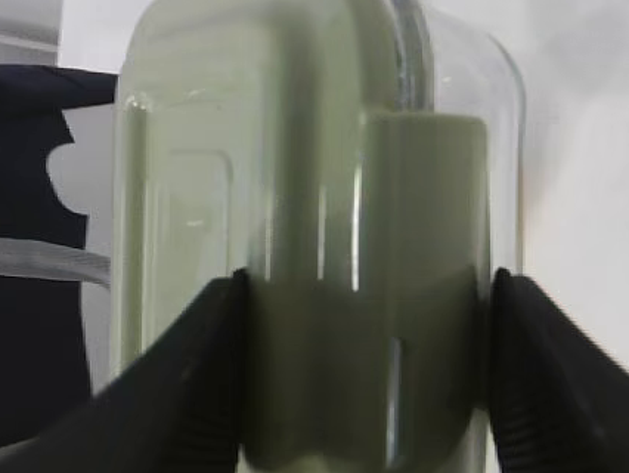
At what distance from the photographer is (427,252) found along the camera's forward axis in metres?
0.110

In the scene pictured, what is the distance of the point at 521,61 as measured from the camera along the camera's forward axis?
35.1cm

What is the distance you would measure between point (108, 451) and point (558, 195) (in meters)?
0.294

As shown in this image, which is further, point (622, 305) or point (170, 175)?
point (622, 305)

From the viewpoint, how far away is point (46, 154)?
1.321 feet

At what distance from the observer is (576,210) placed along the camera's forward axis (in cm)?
32.6

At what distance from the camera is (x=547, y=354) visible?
0.090 metres

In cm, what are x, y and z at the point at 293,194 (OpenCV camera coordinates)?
(-0.3, -0.7, 11.6)

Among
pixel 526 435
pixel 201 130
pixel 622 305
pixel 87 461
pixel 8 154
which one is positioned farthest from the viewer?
pixel 8 154

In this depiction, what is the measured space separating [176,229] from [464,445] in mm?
71

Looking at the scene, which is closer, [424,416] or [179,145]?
[424,416]

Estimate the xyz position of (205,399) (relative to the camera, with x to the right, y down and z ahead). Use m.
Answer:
(-0.013, 0.020, 0.092)

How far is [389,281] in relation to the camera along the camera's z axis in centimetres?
10.8

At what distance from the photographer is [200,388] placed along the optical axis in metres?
0.089

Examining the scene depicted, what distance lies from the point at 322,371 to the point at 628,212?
0.778 feet

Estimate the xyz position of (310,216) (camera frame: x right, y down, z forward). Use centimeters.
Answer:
(-0.1, -0.3, 11.5)

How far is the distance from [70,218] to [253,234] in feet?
0.998

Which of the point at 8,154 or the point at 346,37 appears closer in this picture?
the point at 346,37

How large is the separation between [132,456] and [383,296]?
1.80 inches

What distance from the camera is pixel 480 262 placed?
0.117 meters

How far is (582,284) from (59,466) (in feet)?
0.949

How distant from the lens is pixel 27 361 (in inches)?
14.97

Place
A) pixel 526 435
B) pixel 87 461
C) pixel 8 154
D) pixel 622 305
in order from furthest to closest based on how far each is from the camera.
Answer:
pixel 8 154 > pixel 622 305 > pixel 526 435 > pixel 87 461
